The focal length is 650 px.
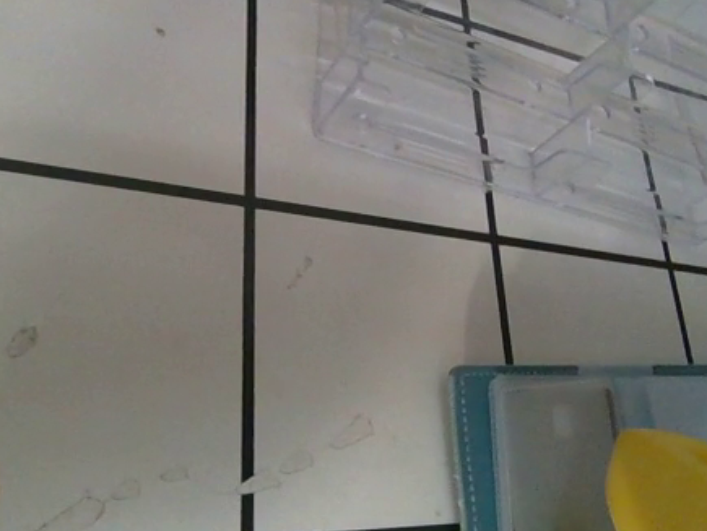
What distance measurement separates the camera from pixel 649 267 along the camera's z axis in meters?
0.293

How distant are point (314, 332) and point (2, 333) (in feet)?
0.294

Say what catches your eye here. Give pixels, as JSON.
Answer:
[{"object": "clear plastic tray", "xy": [504, 109]}]

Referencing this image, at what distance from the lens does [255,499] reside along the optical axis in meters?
0.180

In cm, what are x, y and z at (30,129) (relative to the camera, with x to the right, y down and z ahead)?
(-9.3, -3.9, 17.4)

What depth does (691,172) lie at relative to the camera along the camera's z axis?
0.329 metres

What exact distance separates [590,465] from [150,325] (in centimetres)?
15.8

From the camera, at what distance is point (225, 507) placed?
0.175 metres

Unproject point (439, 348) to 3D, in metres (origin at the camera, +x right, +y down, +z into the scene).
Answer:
(0.029, 0.028, 0.225)

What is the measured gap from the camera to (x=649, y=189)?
30.7 cm

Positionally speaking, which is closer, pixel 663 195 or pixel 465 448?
pixel 465 448

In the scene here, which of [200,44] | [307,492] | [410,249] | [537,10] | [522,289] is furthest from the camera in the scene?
[537,10]

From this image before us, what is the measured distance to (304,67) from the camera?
22.9 centimetres

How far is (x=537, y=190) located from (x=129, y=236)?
16.7 centimetres

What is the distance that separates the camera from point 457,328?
0.759ft

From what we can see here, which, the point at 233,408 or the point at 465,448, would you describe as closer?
the point at 233,408

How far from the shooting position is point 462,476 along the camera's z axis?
0.694 ft

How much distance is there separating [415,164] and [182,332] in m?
0.109
